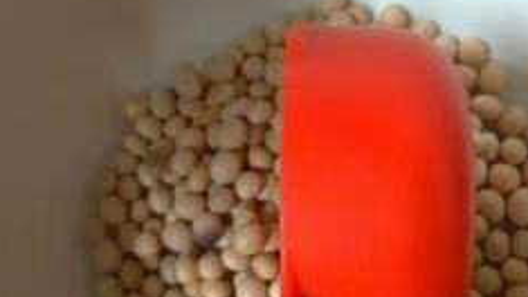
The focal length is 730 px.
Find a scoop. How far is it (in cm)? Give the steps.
Position in the image: (376, 147)
Edge pixels: (281, 235), (470, 235)
Span in the image = 470 − 281 = 189 px
Actual span ≈ 2.7 cm
Depth = focal length × actual span ÷ span in the image = 730 × 2.7 ÷ 189 = 10.4 cm
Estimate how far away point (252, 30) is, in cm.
17.9
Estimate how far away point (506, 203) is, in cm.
16.4
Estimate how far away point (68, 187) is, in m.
0.168
